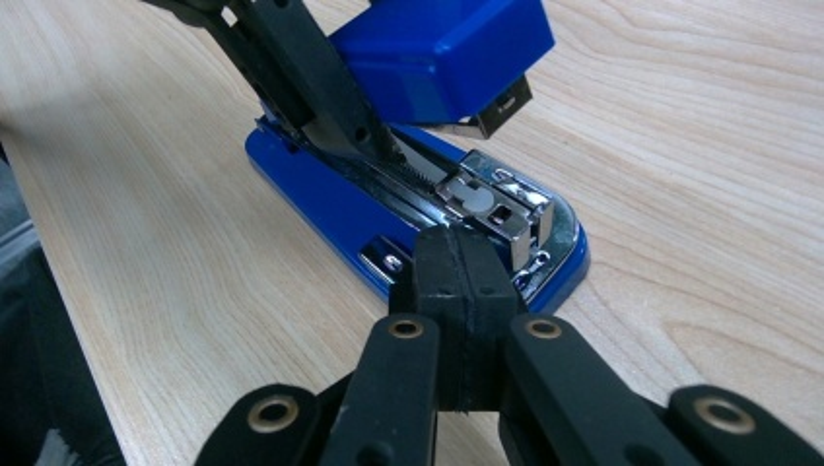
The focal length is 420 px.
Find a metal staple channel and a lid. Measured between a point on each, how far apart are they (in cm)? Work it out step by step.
Metal staple channel: at (496, 208), depth ≈ 11.1 cm
Lid: at (436, 53), depth ≈ 6.1 cm
Gap in the image plane ≈ 2.7 cm
Depth gap = 11.1 − 6.1 = 5.0 cm
Straight-line distance = √(gap in the image plane² + depth gap²) = √(2.7² + 5.0²) = 5.7 cm
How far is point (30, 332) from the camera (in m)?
0.239
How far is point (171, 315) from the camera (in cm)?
14.4
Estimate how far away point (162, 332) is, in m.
0.141
